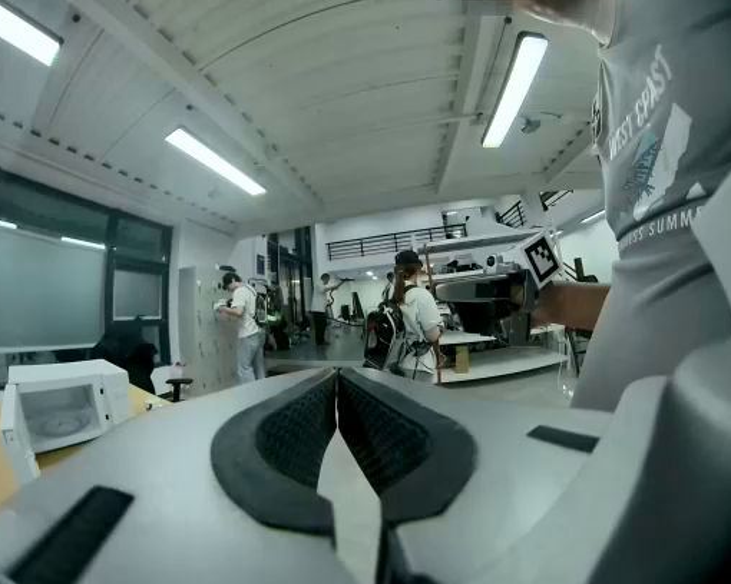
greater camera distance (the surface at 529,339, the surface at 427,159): surface at 427,159
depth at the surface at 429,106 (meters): 1.58
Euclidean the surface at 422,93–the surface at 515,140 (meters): 1.54
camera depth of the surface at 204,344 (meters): 2.60
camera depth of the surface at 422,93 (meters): 1.42
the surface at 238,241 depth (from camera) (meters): 3.95
